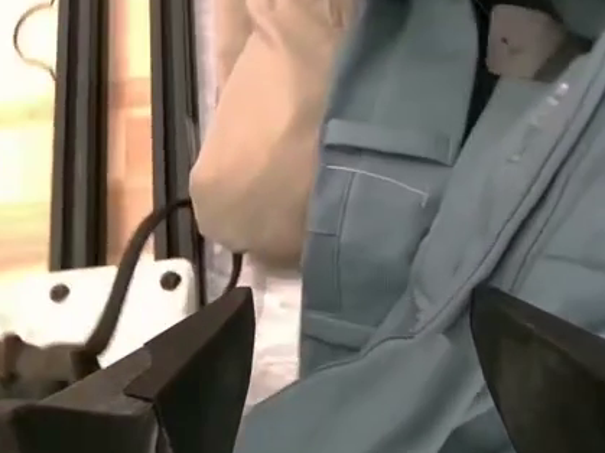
[request] How far must I push the gripper forward so the fingertips line up with the cloth at (275,39) (centimeters)? Tell me briefly.
[reply] About 16.4 cm, forward only.
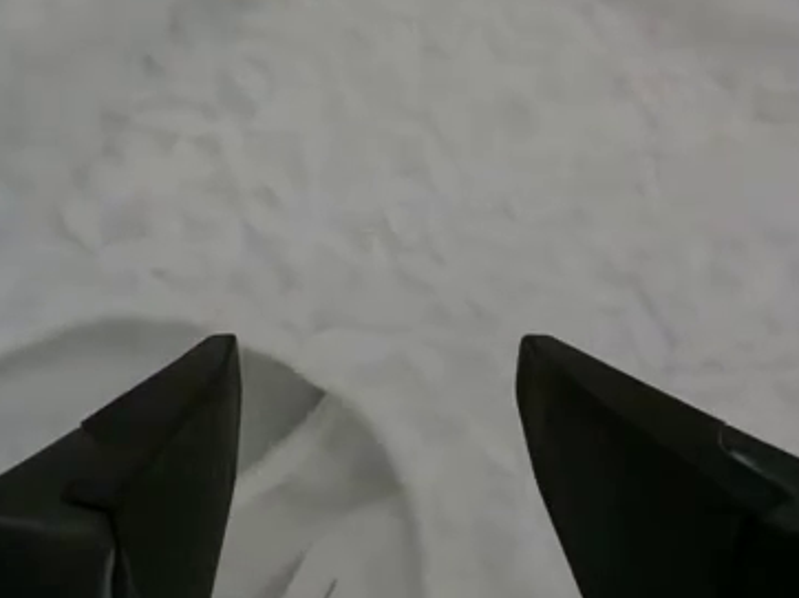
[request] How far must I push the gripper forward so the fingertips line up with the cloth at (544,98) (centimeters)? Tell me briefly.
[reply] About 18.7 cm, forward only.
